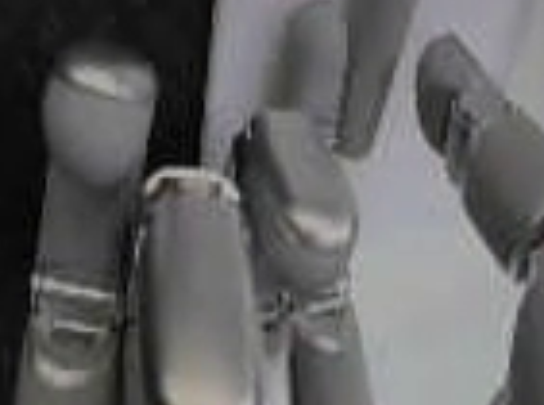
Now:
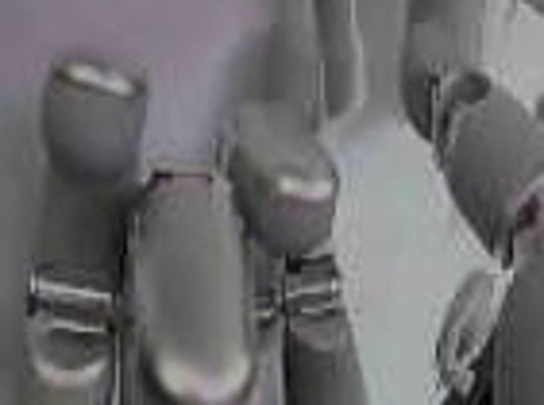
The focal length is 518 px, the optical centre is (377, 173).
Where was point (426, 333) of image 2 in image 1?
[487, 392]
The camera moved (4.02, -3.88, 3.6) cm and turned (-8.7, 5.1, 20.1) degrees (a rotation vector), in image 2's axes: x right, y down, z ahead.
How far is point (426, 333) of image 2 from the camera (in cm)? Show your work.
Same point in image 1: (487, 392)
Lens distortion: too large to triangulate
Estimated depth ≈ 30.9 cm
